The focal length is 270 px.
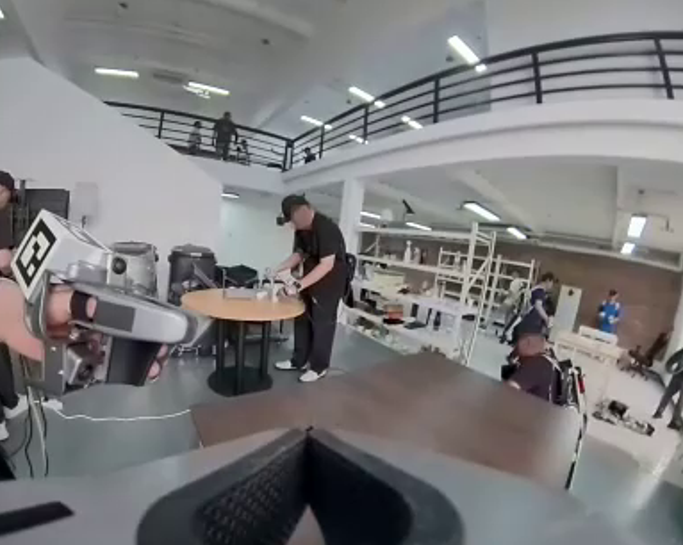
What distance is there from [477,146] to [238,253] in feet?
15.758

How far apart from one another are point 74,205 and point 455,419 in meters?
4.238

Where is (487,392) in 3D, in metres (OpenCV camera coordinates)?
(0.700, 0.550, 1.132)

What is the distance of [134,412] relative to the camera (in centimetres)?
149.1

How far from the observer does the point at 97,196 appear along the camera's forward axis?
2608 mm

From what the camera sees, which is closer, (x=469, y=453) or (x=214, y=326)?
(x=469, y=453)

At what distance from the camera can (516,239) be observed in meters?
5.225

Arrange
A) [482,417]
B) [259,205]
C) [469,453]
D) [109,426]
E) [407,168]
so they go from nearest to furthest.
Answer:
[469,453] → [482,417] → [109,426] → [407,168] → [259,205]

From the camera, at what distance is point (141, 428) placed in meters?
1.366

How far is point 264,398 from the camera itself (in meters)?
0.813

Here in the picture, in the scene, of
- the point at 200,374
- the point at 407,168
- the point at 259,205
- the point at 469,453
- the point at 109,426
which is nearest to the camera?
the point at 469,453

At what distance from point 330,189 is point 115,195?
11.012 feet

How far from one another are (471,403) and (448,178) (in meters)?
3.011

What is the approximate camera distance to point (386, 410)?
872 millimetres

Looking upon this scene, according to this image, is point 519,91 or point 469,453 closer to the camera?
point 469,453

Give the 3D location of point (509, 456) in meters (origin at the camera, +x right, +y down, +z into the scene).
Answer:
(0.523, 0.541, 0.649)

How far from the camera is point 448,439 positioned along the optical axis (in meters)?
0.729

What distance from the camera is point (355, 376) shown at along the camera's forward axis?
1.130 m

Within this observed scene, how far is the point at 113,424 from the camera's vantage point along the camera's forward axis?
128.4 cm

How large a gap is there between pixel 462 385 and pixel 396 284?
9.402ft

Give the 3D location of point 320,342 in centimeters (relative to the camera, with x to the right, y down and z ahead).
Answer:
(-19.8, 67.2, 251.1)

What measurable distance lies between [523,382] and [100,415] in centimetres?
288.4

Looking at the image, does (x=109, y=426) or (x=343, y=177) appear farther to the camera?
(x=343, y=177)
